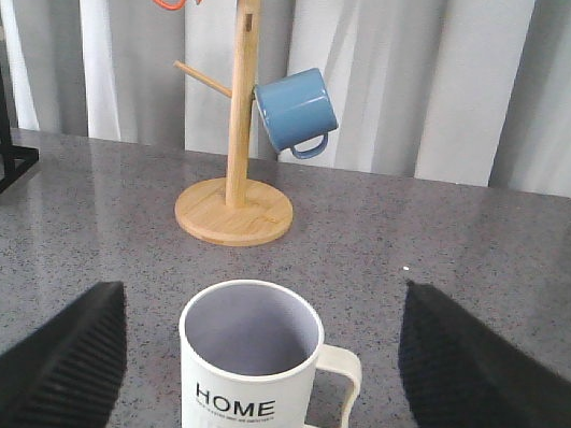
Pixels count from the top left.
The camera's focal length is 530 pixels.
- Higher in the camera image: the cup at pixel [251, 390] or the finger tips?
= the finger tips
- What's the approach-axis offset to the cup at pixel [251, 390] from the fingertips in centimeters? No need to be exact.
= 12
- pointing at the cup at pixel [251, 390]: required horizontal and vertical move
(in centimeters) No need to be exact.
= 1 left, 12 down
